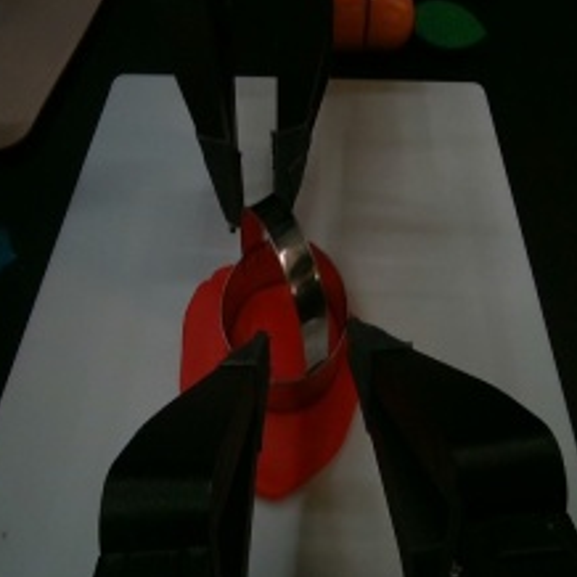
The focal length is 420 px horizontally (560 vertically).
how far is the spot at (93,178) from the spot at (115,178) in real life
It's about 1.4 centimeters.
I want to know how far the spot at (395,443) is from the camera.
Roughly 11.6 centimeters from the viewpoint.
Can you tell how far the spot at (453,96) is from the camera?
Roughly 29.2 centimeters from the viewpoint.
